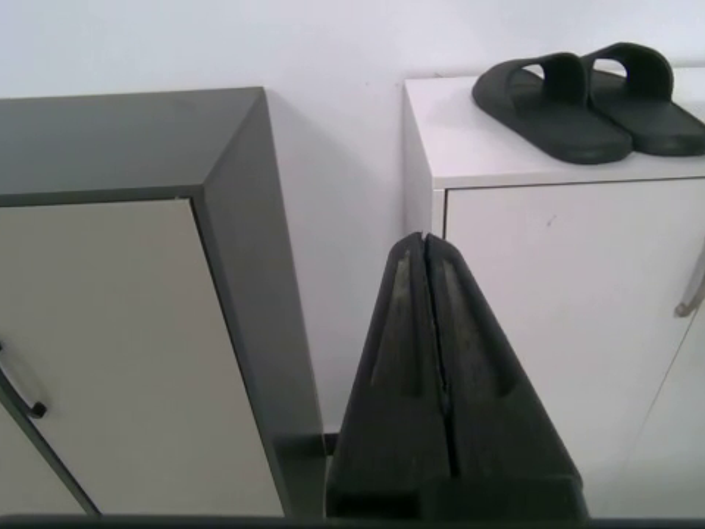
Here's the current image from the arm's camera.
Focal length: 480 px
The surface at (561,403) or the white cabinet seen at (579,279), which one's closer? The white cabinet seen at (579,279), I think.
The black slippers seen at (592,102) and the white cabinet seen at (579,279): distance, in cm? approx 18.6 centimeters
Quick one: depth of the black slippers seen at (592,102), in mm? The depth is 479 millimeters.
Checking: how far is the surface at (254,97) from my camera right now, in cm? 61.7 centimeters from the camera.
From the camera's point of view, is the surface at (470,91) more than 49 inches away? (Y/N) N.
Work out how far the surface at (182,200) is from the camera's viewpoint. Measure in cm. It's about 40.3 centimeters away.
